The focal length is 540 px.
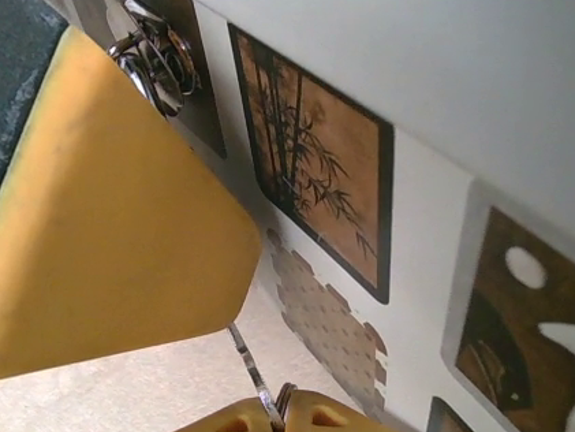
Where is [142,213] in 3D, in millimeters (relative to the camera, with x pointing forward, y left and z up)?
(62, 17, 0)

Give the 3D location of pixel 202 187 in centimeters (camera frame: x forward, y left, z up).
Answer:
(6.8, 1.1, 0.4)

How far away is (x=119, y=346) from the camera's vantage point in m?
0.064

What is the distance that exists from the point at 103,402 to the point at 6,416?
0.118ft

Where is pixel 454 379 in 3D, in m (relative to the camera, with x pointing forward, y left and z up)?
(0.068, -0.021, -0.021)

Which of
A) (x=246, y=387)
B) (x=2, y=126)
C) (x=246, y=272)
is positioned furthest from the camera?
(x=246, y=387)

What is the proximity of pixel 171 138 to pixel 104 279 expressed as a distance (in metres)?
0.018

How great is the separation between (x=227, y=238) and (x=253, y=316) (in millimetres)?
107

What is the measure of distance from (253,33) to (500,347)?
0.043 metres

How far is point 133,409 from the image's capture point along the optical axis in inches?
6.70

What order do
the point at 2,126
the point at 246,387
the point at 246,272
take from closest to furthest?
the point at 2,126, the point at 246,272, the point at 246,387

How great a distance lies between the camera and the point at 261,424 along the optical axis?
0.260 feet

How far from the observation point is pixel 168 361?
17.5 centimetres

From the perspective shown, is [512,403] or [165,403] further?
[165,403]

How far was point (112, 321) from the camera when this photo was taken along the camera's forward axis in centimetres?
6.3

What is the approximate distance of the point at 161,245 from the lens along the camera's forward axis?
65 mm

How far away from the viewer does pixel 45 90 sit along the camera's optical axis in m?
0.053

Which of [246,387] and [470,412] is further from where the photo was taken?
[246,387]

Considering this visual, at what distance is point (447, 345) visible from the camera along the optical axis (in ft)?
0.217

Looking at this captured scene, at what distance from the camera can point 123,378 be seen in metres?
0.176

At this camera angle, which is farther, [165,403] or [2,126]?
[165,403]
